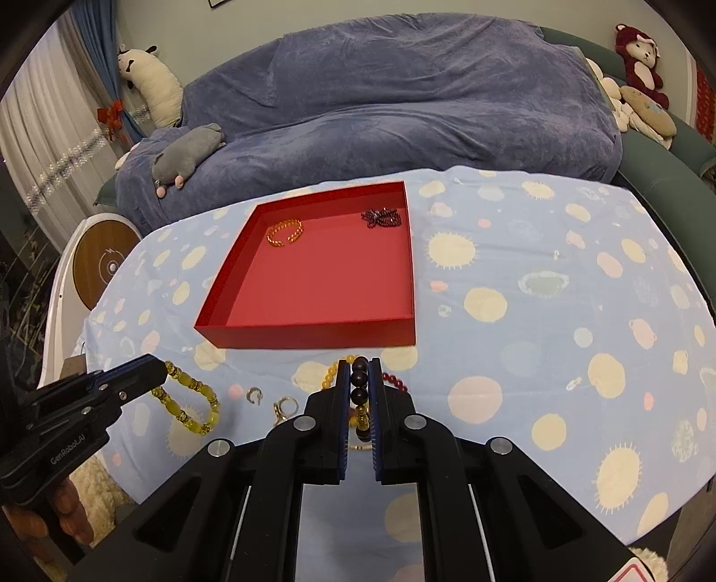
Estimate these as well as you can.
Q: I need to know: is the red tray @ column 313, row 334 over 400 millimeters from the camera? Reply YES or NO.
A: NO
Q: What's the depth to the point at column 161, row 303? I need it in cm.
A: 39.7
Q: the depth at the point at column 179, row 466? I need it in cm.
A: 22.0
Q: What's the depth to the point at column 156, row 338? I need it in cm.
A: 34.8
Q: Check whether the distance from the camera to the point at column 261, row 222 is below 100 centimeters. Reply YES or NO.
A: YES
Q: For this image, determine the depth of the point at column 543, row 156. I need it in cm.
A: 70.6
